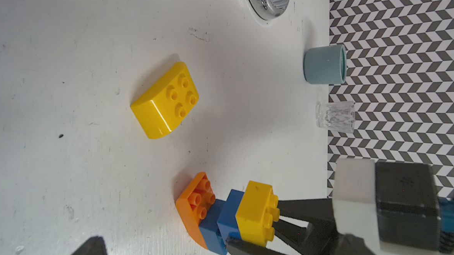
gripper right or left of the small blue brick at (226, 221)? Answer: left
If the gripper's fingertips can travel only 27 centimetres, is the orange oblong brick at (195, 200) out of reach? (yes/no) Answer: no
